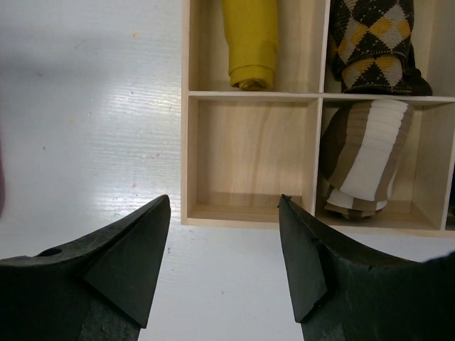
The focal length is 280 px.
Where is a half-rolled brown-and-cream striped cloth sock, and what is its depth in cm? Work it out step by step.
Pixel: (365, 135)
Edges: (342, 214), (374, 101)
Span in the image = √((374 − 342)² + (214 − 101)²) = 117 px
Physical span ≈ 9.5 cm
Distance = focal length × physical span / span in the image = 280 × 9.5 / 117 = 22.7 cm
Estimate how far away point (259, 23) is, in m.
0.22
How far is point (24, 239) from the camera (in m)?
0.31
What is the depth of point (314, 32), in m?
0.24
